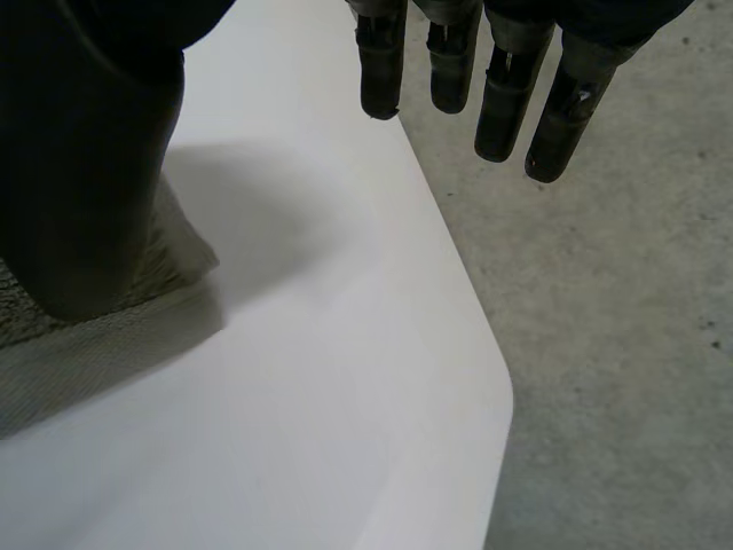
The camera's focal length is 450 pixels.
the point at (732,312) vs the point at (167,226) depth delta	9.1 inches
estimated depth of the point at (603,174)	17.3 inches
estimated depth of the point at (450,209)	20.2 inches
